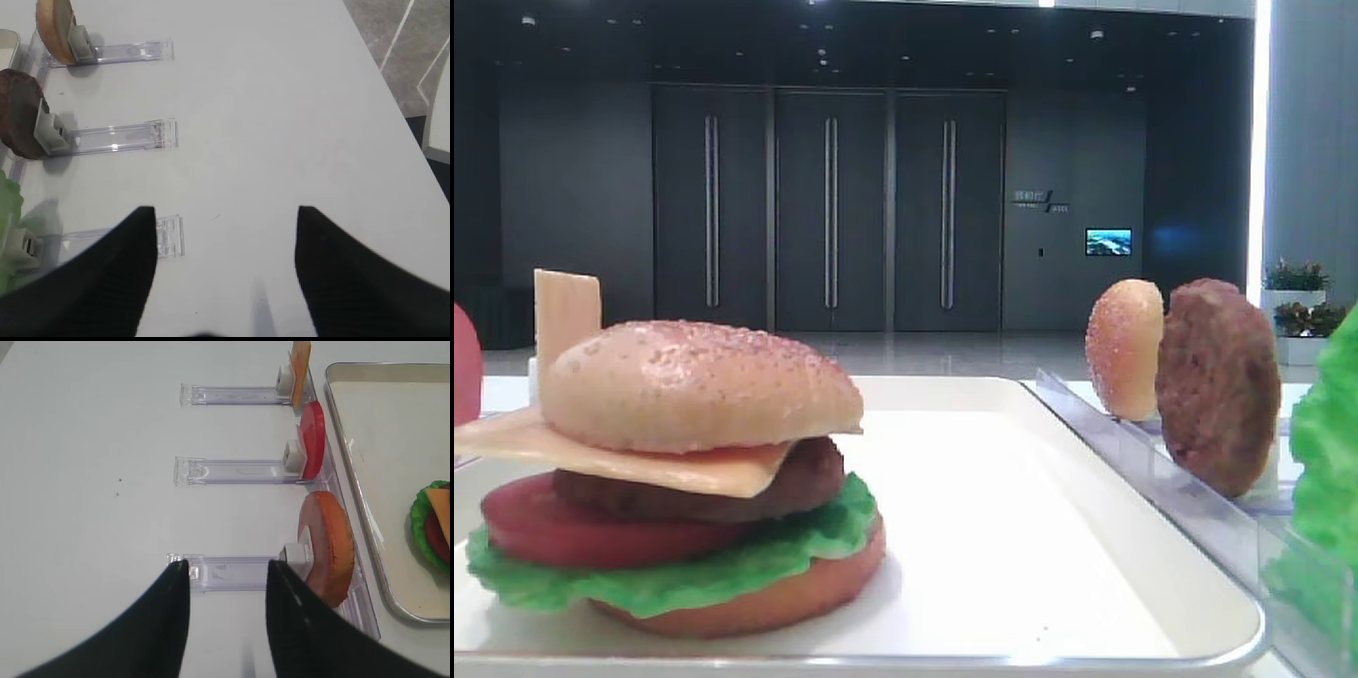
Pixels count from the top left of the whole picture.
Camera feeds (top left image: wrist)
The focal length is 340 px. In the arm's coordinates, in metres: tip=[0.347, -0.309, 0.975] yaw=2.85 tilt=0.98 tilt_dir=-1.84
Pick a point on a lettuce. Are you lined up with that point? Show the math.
Lettuce: pixel (8, 210)
Going straight down, the gripper lands at: (231, 322)
Offset right in the image ≈ -0.186 m
Offset up in the image ≈ 0.077 m
Image right, in the arm's axes = (cos(yaw), sin(yaw)) = (cos(2.85), sin(2.85)) = (-0.958, 0.287)
Image up, in the arm's axes = (-sin(yaw), cos(yaw)) = (-0.287, -0.958)
Move = offset right * image right + offset up * image up = -0.186 * (-0.958, 0.287) + 0.077 * (-0.287, -0.958) = (0.156, -0.127) m
Goal = tip + move = (0.347, -0.309) + (0.156, -0.127) = (0.503, -0.436) m
Length of the move = sqrt(0.156^2 + (-0.127)^2) = 0.201 m
Lined up (within 0.02 m)? 0.201 >= 0.02, so no
